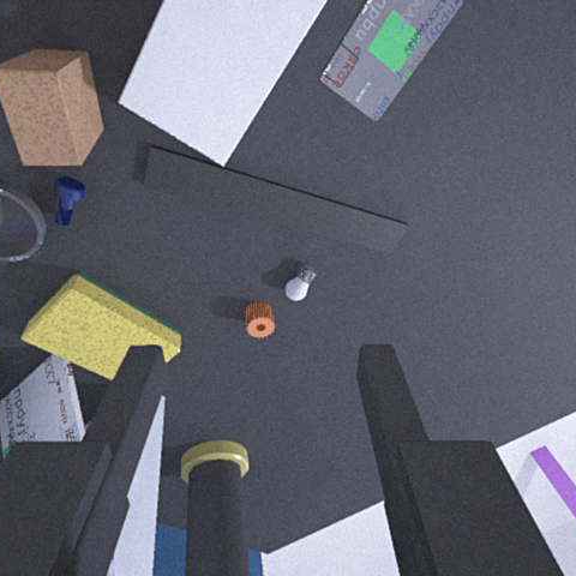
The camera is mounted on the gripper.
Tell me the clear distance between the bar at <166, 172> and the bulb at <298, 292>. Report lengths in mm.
32
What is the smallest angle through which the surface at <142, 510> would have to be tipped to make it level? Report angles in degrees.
90
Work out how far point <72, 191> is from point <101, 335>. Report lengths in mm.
127
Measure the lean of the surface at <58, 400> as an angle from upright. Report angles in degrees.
26
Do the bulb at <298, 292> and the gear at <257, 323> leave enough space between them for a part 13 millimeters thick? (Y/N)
Y.
